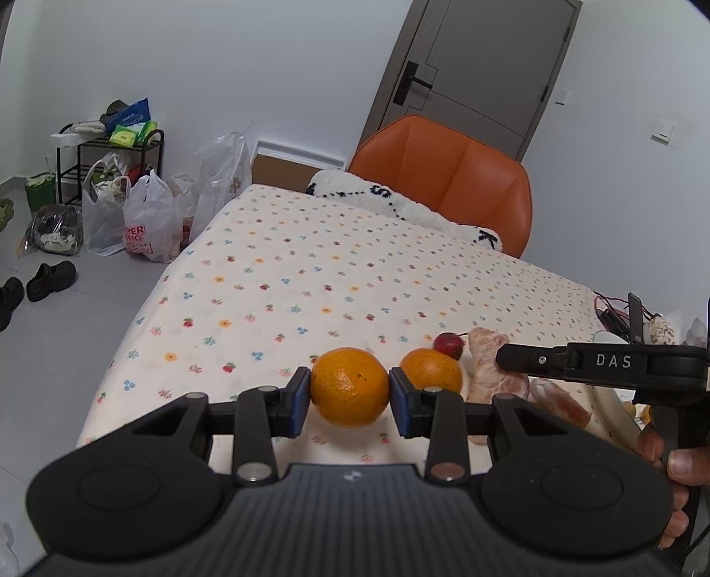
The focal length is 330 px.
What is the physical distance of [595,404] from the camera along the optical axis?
0.270 m

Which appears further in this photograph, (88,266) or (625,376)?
(88,266)

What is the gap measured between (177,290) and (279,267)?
96 mm

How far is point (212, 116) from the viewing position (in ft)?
4.484

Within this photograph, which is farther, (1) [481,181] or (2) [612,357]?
(1) [481,181]

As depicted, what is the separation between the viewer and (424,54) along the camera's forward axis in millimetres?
1253

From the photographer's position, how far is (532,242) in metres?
1.444

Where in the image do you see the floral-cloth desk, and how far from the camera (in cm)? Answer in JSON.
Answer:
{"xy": [311, 284], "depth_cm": 28.2}

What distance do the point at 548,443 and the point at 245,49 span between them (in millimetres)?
1736

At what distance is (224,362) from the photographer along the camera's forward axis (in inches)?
7.42

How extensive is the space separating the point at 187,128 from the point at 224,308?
1629 millimetres

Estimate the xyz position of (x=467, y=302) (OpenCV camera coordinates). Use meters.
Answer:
(0.125, 0.006, 0.347)

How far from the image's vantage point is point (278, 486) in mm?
54

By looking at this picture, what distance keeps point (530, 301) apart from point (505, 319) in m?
0.103

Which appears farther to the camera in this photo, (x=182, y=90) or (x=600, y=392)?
(x=182, y=90)

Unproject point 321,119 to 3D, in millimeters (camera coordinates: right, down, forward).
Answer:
(-153, -866, 1448)

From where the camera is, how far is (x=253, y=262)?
11.08 inches

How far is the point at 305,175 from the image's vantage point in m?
1.533
